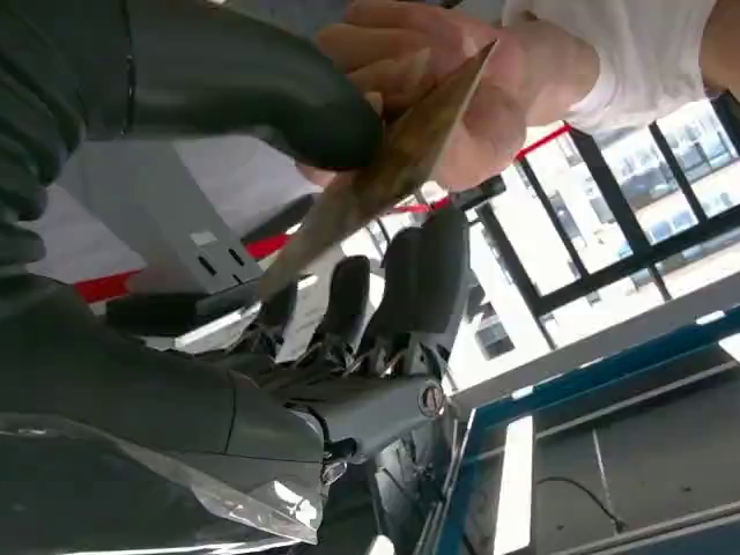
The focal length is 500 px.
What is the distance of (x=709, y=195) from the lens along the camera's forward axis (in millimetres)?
3947

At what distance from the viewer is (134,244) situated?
3.469ft

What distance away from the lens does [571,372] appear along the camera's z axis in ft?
12.062

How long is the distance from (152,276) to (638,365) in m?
3.476

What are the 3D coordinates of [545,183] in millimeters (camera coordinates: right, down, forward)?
(1532, -824, 4337)

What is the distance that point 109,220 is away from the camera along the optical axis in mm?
1054

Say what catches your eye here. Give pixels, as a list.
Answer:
- card (399, 157)

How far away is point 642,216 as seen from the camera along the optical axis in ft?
13.545

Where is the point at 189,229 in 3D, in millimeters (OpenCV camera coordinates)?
(-389, -103, 1084)

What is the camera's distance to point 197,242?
108.3 cm

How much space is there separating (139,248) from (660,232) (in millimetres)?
4215

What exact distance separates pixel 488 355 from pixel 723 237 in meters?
2.124

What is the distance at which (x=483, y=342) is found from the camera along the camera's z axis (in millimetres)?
4508

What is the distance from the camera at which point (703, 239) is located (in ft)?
13.026
